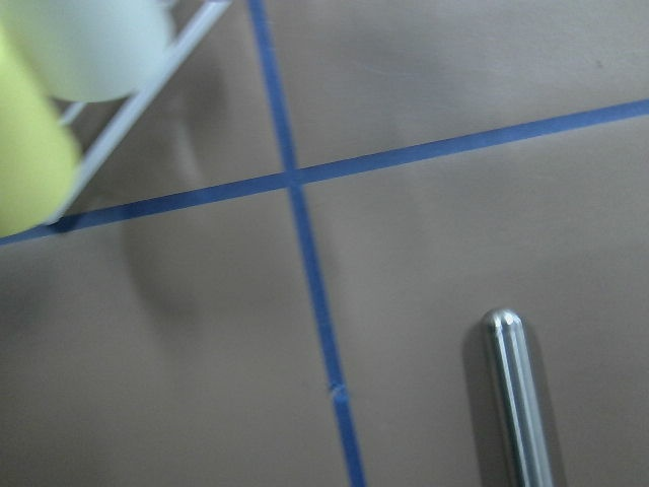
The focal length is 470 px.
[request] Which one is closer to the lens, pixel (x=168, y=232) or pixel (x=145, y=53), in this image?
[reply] Pixel (x=145, y=53).
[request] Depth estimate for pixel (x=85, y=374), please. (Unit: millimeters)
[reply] ~290 millimetres.
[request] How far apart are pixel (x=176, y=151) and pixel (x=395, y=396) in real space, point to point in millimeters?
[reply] ~203 millimetres.
